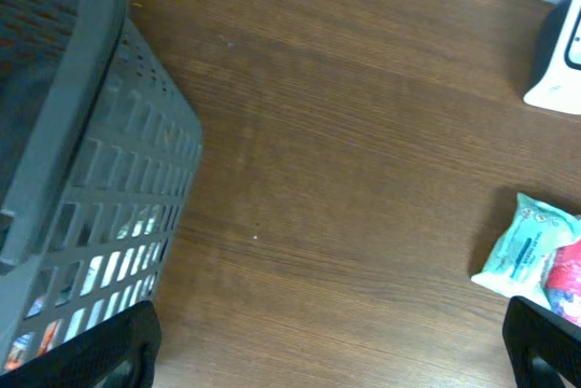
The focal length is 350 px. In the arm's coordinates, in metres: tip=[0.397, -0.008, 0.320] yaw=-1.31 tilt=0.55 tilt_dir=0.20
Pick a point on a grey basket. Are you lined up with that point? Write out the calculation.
Grey basket: at (100, 152)
Where the gripper would land: (323, 247)
Offset right in the image ≈ -0.128 m
Offset up in the image ≈ 0.065 m
Image right, in the arm's axes = (cos(yaw), sin(yaw)) = (cos(-1.31), sin(-1.31)) = (0.258, -0.966)
Image up, in the arm's axes = (-sin(yaw), cos(yaw)) = (0.966, 0.258)
Move = offset right × image right + offset up × image up = -0.128 × (0.258, -0.966) + 0.065 × (0.966, 0.258) = (0.030, 0.140) m
New position = tip + move = (0.397, -0.008) + (0.030, 0.140) = (0.427, 0.132) m
Length of the move = √(0.030² + 0.140²) = 0.143 m
Lined up (within 0.02 m)? 0.143 ≥ 0.02, so no
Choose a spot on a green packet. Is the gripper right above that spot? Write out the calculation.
Green packet: at (544, 230)
Where the gripper would land: (323, 247)
Offset right in the image ≈ 0.250 m
Offset up in the image ≈ 0.023 m
Image right, in the arm's axes = (cos(yaw), sin(yaw)) = (cos(-1.31), sin(-1.31)) = (0.258, -0.966)
Image up, in the arm's axes = (-sin(yaw), cos(yaw)) = (0.966, 0.258)
Move = offset right × image right + offset up × image up = 0.250 × (0.258, -0.966) + 0.023 × (0.966, 0.258) = (0.087, -0.236) m
New position = tip + move = (0.397, -0.008) + (0.087, -0.236) = (0.484, -0.244) m
Length of the move = √(0.087² + (-0.236)²) = 0.252 m
Lined up (within 0.02 m)? 0.252 ≥ 0.02, so no
